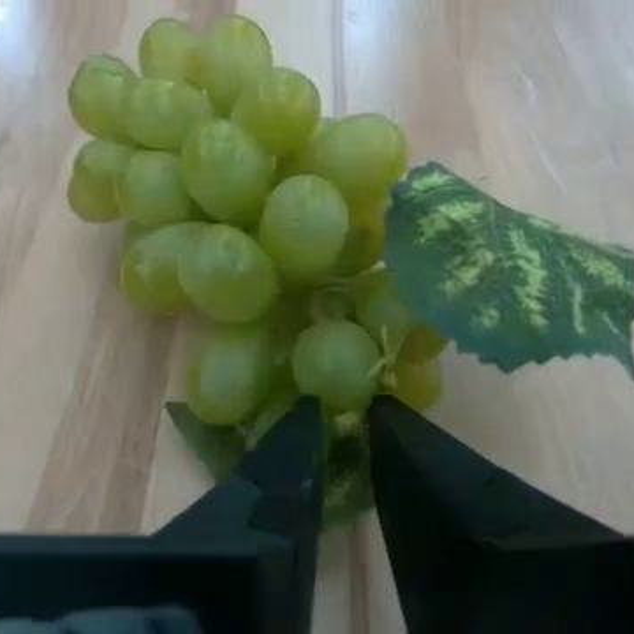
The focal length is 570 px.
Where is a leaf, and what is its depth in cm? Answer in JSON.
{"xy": [515, 272], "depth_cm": 8.1}
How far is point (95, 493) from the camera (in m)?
0.12
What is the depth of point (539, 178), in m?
0.19
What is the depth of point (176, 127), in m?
0.12
